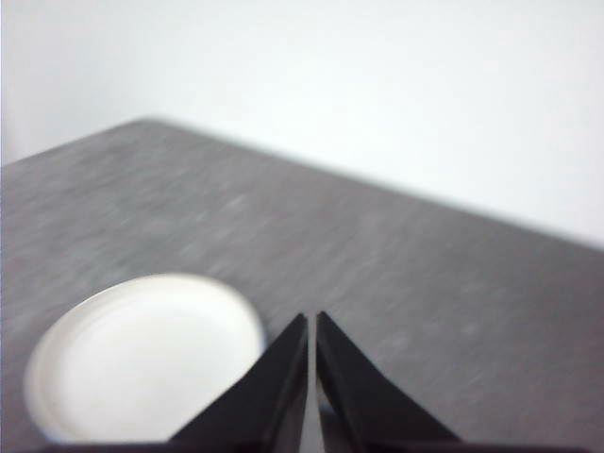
Q: How far does the camera sit from the spot at pixel (22, 18)? No need to be exact. Answer in a sentence.
A: The range from the camera to the spot at pixel (22, 18) is 105 centimeters.
Q: How far does the camera sit from the spot at pixel (451, 226)? No need to be exact. Answer in a sentence.
A: The range from the camera to the spot at pixel (451, 226) is 68 centimeters.
Q: How far does the camera sit from the white plate @ (142, 354)? No need to be exact. Answer in a sentence.
A: The range from the camera to the white plate @ (142, 354) is 44 centimeters.
Q: How far does the camera sit from the spot at pixel (95, 203)? No need to be exact. Answer in a sentence.
A: The range from the camera to the spot at pixel (95, 203) is 69 centimeters.
Q: How far does the camera sit from the spot at pixel (24, 127)? No need to be exact. Answer in a sentence.
A: The range from the camera to the spot at pixel (24, 127) is 127 centimeters.
Q: How far does the camera sit from the spot at pixel (108, 303)? No need to be exact. Answer in a sentence.
A: The range from the camera to the spot at pixel (108, 303) is 49 centimeters.
Q: Please tell me the depth of the spot at pixel (443, 53) as seen from the camera. No need to be exact. Answer in a sentence.
A: Along the camera's viewing axis, the spot at pixel (443, 53) is 63 centimeters out.
Q: Determine whether the spot at pixel (545, 142) is positioned at a distance of less than 100 centimeters from the camera.
A: Yes
